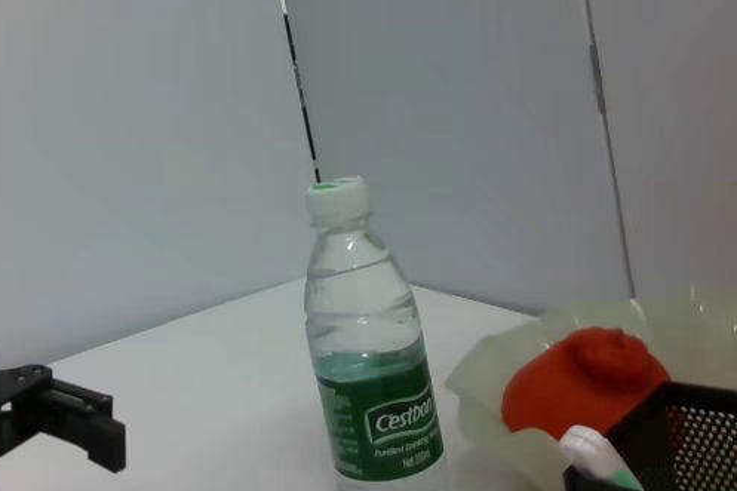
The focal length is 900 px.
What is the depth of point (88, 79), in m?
0.89
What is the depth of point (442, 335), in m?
0.73
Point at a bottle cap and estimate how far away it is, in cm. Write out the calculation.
Location: (337, 202)
Opposite edges: (309, 208), (368, 195)
Size in pixels = √((368 − 309)² + (208 − 195)²) = 60 px
Physical size ≈ 3.1 cm
Depth = focal length × physical size ÷ size in pixels = 900 × 3.1 ÷ 60 = 46.5 cm
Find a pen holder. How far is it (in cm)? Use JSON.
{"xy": [675, 442], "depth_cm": 32.1}
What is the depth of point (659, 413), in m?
0.32
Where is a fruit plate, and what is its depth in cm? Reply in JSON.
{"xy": [688, 328], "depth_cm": 54.3}
